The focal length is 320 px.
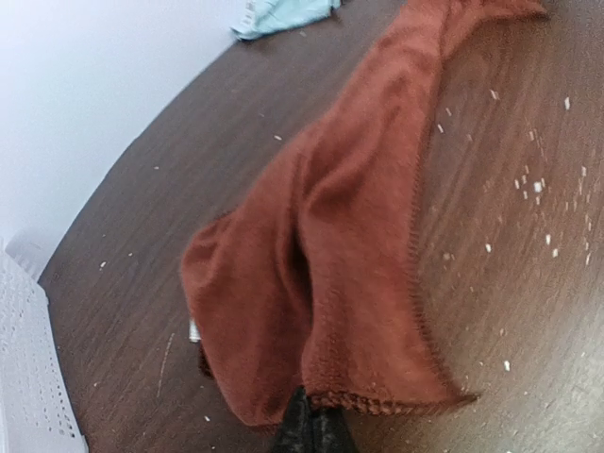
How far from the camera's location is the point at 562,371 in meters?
0.127

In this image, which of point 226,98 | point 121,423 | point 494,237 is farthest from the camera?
point 226,98

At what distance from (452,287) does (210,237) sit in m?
0.182

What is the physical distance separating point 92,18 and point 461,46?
491 mm

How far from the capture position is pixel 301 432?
0.216 feet

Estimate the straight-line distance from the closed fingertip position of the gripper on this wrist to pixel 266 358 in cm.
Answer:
10.2

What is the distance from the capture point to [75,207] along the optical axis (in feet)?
1.363

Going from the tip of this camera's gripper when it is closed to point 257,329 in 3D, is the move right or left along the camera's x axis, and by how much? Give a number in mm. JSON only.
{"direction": "left", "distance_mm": 35}

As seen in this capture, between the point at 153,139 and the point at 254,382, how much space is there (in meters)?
0.386

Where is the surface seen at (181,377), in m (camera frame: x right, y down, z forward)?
(-0.099, 0.109, 0.215)

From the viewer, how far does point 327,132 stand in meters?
0.231

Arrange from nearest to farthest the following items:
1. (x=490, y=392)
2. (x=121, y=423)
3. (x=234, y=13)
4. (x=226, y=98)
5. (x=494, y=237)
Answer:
1. (x=490, y=392)
2. (x=494, y=237)
3. (x=121, y=423)
4. (x=226, y=98)
5. (x=234, y=13)

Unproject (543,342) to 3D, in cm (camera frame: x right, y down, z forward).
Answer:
(13.2, 6.0, 13.9)

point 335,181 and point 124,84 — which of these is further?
point 124,84

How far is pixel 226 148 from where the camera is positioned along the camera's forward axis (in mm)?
326

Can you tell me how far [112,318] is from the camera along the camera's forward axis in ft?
0.901

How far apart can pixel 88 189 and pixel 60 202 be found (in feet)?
0.169

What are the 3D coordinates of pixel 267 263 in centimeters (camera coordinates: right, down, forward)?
(-2.8, 1.8, 20.9)

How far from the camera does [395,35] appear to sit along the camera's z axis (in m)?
0.262

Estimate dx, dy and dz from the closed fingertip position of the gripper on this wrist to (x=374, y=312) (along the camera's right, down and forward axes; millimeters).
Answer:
(34, -11, 76)

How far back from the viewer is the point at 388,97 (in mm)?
236

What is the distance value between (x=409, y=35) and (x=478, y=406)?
312 millimetres

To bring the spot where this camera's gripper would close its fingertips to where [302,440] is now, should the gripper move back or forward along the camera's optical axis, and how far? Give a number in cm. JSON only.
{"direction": "back", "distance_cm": 2.9}

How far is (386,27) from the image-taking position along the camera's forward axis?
13.36 inches

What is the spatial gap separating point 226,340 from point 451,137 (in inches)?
8.84

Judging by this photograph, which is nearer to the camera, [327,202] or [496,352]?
[496,352]

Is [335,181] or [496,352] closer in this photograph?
[496,352]
